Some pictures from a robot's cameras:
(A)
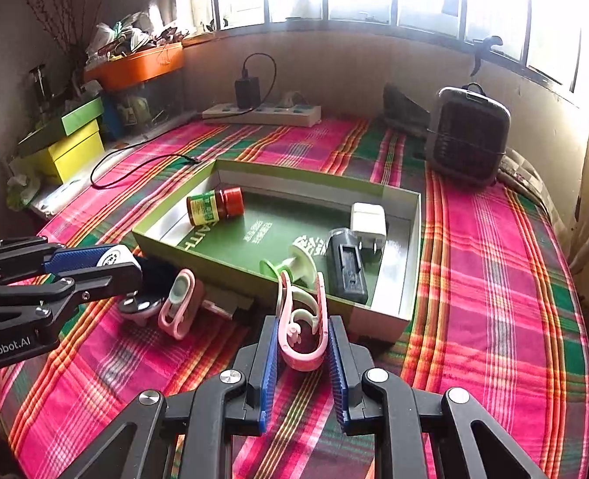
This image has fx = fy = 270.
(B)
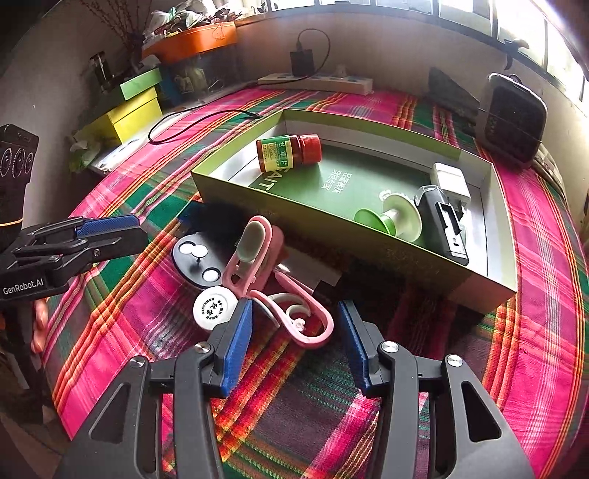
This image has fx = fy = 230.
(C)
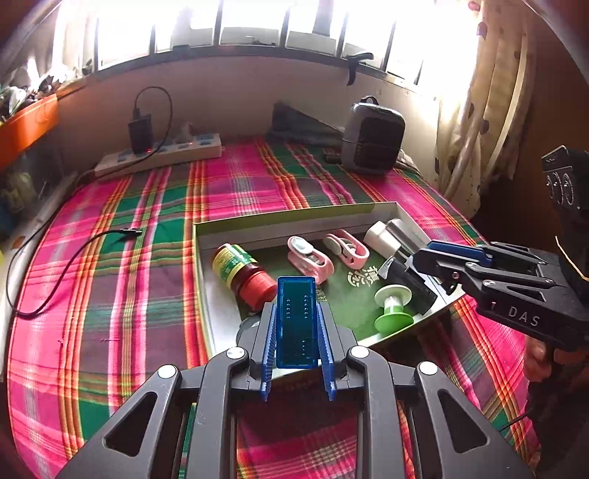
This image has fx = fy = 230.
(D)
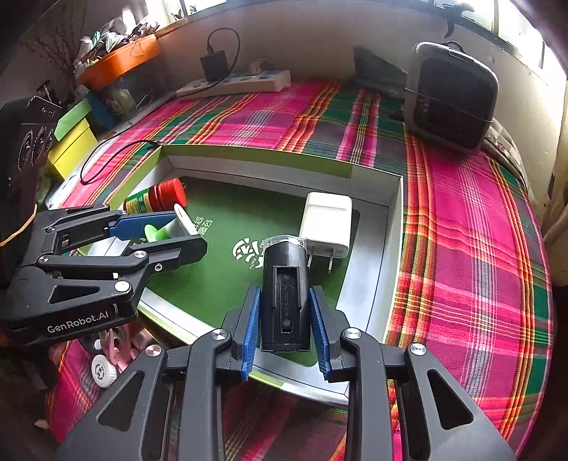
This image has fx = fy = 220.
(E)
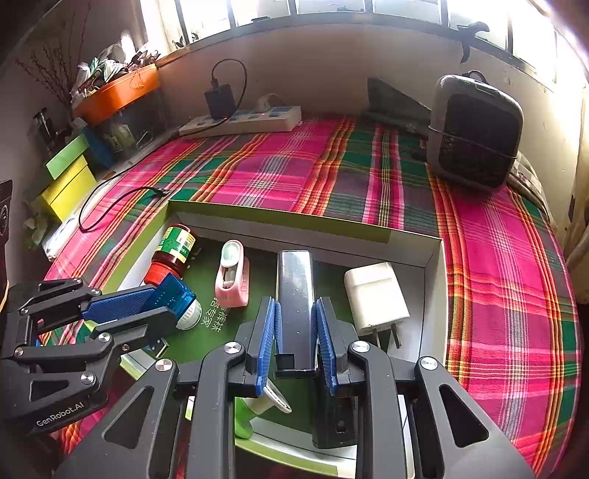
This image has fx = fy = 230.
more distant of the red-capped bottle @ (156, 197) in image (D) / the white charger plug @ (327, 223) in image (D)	The red-capped bottle
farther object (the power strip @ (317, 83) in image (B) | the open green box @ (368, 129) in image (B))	The power strip
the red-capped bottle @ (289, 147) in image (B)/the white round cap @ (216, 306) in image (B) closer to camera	The white round cap
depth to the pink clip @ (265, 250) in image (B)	122 mm
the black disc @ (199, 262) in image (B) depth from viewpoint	134 mm
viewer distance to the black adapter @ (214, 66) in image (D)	329 mm
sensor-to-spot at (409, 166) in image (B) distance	196 mm
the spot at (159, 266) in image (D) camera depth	108 mm
